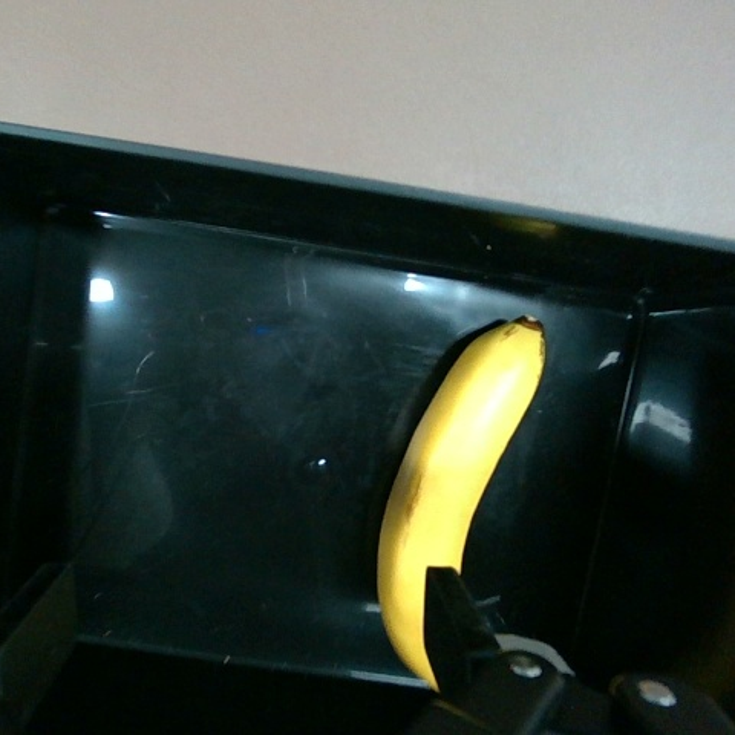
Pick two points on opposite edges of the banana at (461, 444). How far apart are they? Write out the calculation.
Physical size ~ 15.6 cm
Edge pixels: (394, 647), (501, 325)
Size in pixels = sqrt((501 - 394)**2 + (647 - 325)**2) = 339 px
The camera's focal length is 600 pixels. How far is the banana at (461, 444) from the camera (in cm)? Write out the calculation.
Depth = focal length * physical size / size in pixels = 600 * 15.6 / 339 = 27.6 cm
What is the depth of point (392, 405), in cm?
29.6
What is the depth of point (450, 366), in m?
0.294
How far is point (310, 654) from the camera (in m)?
0.307
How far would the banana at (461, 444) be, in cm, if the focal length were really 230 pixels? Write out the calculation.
Depth = focal length * physical size / size in pixels = 230 * 15.6 / 339 = 10.6 cm
